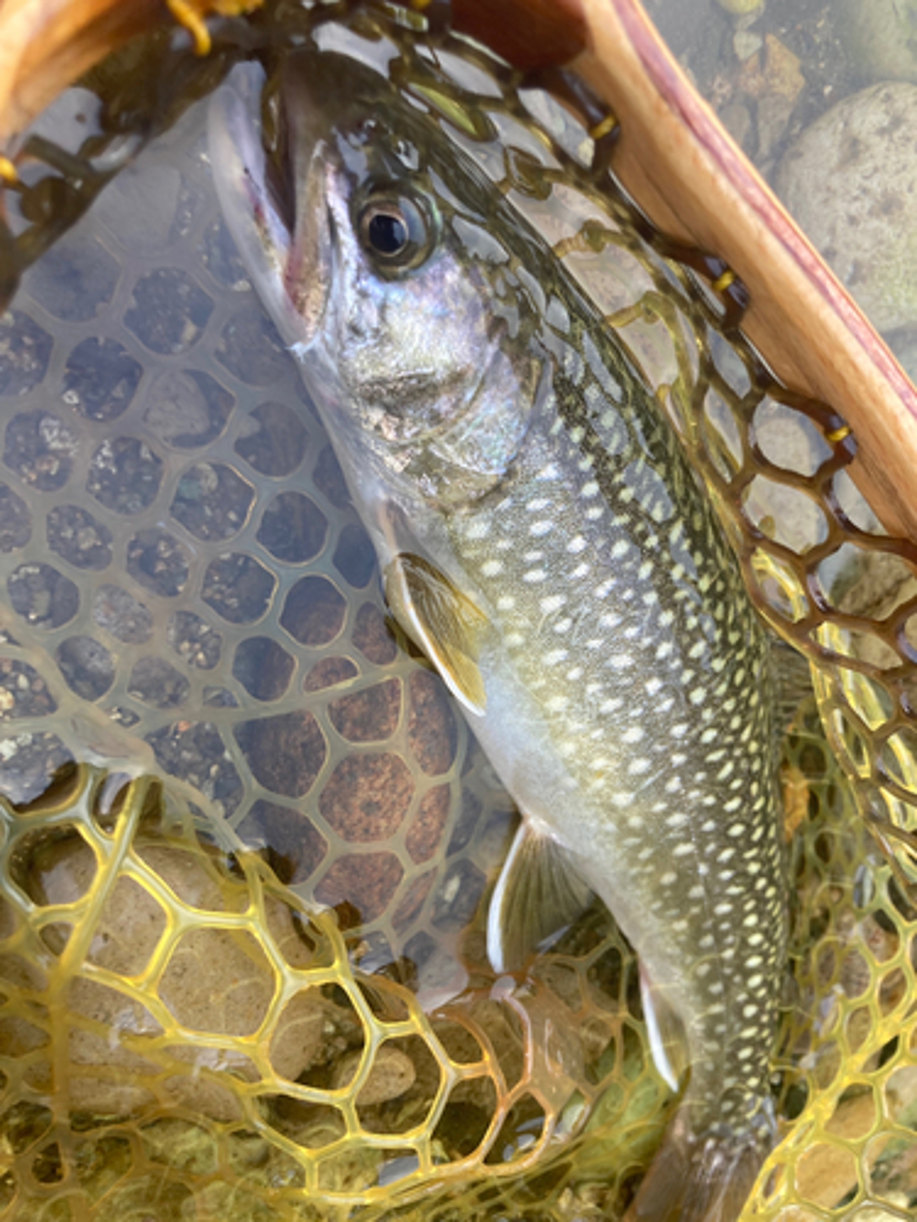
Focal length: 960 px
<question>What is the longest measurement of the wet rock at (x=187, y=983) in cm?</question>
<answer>It comes to about 10.5 cm.</answer>
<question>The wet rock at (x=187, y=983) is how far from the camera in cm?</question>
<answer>23.6 cm, roughly.</answer>
